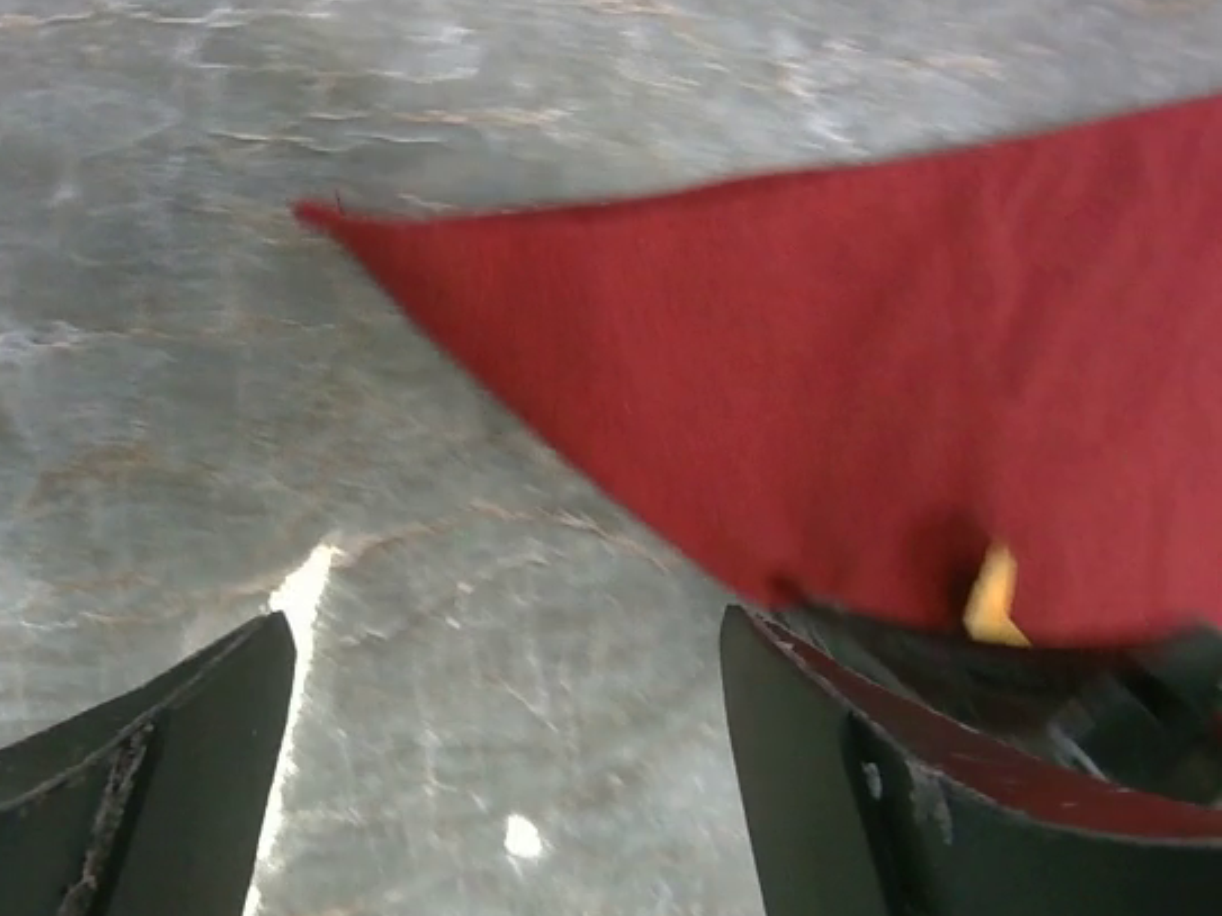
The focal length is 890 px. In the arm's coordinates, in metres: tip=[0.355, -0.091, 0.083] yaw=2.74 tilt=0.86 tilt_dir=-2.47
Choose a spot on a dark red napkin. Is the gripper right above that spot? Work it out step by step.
Dark red napkin: at (849, 376)
Where the gripper would land: (355, 560)
Offset right in the image: about 0.165 m
Offset up in the image: about 0.045 m
Image right, in the arm's axes = (cos(yaw), sin(yaw)) = (cos(2.74), sin(2.74)) = (-0.920, 0.391)
Image up, in the arm's axes = (-sin(yaw), cos(yaw)) = (-0.391, -0.920)
Move = offset right * image right + offset up * image up = 0.165 * (-0.920, 0.391) + 0.045 * (-0.391, -0.920) = (-0.169, 0.023) m
Goal = tip + move = (0.355, -0.091) + (-0.169, 0.023) = (0.186, -0.068) m
Distance to move = sqrt((-0.169)^2 + 0.023^2) = 0.171 m
Lined up (within 0.02 m)? 0.171 >= 0.02, so no
